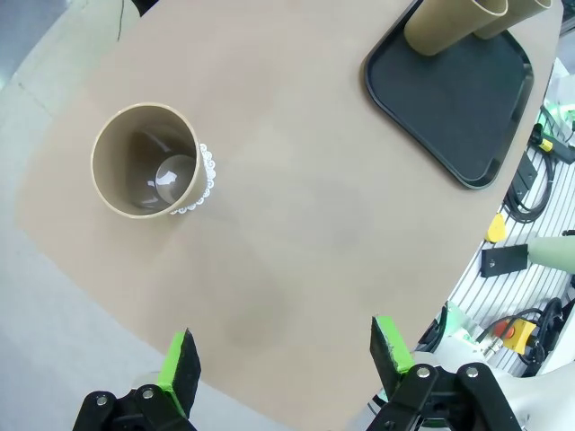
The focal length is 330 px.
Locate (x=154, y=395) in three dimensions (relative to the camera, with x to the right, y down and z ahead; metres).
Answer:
(-0.044, 0.058, 0.091)

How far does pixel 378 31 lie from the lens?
16.10 inches

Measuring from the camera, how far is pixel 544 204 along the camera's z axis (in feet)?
2.05

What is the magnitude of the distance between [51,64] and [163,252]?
144.1 cm

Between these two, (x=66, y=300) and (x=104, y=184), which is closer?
(x=104, y=184)

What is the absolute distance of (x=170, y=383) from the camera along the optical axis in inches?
3.87

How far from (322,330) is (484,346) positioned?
398 millimetres

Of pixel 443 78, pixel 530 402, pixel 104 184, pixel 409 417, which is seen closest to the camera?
pixel 409 417

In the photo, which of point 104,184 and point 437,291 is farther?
point 437,291

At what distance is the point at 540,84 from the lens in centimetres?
46.4

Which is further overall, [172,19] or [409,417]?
[172,19]

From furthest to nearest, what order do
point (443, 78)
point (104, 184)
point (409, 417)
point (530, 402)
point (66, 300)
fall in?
point (66, 300) → point (443, 78) → point (530, 402) → point (104, 184) → point (409, 417)

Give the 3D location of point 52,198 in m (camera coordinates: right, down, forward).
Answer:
(-0.307, -0.027, 0.349)

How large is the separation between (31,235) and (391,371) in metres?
0.45

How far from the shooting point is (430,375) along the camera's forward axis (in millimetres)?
92

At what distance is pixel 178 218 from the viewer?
1.233ft

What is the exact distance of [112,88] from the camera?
1.176 ft

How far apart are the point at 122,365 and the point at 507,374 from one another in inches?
55.27

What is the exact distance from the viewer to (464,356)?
48.1cm

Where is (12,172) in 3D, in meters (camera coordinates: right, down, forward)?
(-1.270, -0.217, 1.110)

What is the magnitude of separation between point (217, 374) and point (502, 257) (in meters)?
0.61

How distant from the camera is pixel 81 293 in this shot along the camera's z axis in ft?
3.87

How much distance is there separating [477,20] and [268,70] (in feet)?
0.89
